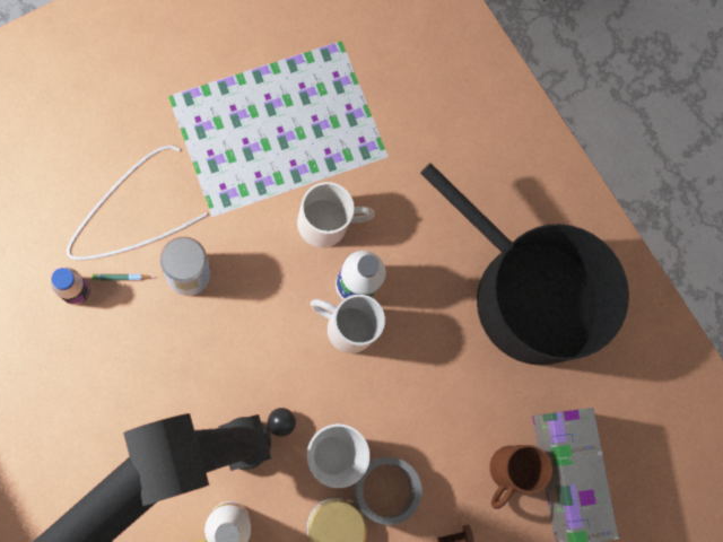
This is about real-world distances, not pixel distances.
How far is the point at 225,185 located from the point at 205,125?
0.339 feet

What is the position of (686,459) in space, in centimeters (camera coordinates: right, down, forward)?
(49.8, 28.9, 144.2)

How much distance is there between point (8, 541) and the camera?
4.253ft

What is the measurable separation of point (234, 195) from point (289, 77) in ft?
0.714

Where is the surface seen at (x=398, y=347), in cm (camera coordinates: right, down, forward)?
(5.6, 11.7, 142.1)

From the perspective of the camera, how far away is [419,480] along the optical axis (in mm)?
1338

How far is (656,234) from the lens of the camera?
8.304 ft

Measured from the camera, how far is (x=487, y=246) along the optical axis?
147.0cm

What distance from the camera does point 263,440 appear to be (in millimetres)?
1247

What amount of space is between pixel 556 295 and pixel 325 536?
51.5 centimetres

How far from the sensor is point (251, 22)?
1495mm

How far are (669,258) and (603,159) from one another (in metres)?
0.317

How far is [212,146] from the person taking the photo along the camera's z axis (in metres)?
1.446

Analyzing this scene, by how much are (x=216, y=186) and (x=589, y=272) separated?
1.968ft

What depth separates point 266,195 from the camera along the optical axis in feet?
4.729

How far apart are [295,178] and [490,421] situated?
482mm

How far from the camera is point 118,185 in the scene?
55.60 inches

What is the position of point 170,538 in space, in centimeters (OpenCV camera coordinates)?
(-27.7, 38.7, 132.5)
